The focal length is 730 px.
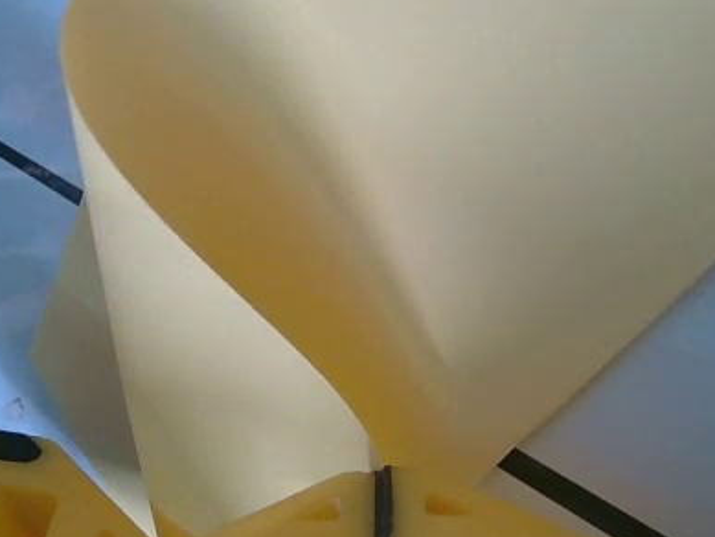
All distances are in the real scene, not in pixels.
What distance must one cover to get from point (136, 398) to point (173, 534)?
26 mm

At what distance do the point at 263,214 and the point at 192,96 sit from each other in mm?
23

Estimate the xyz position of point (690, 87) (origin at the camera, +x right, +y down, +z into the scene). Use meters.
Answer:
(0.033, -0.018, 0.071)

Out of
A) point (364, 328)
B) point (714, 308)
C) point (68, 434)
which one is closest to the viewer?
point (714, 308)

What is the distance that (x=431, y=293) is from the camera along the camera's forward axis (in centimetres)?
9.3

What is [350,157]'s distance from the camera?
0.317 ft

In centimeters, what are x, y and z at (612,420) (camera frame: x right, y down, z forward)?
(2.9, 1.7, 8.4)

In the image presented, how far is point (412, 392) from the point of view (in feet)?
0.32

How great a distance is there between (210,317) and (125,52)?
47 mm

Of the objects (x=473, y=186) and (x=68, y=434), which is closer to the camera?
(x=473, y=186)

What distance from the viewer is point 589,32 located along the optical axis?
0.249 feet

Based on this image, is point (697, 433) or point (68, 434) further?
point (68, 434)

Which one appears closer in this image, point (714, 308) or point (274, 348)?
point (714, 308)

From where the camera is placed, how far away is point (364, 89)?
3.69 inches

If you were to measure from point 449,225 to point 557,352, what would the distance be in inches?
0.79

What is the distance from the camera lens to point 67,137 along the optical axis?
0.15 meters

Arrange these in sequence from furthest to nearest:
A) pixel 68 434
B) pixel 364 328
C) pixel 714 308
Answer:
pixel 68 434
pixel 364 328
pixel 714 308

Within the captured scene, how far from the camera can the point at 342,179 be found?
0.10 meters

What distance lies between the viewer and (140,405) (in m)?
0.14

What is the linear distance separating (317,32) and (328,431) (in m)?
0.06

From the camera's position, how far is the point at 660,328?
78 mm

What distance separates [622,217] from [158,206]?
0.08 metres

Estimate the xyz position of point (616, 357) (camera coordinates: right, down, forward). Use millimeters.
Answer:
(29, 10, 82)
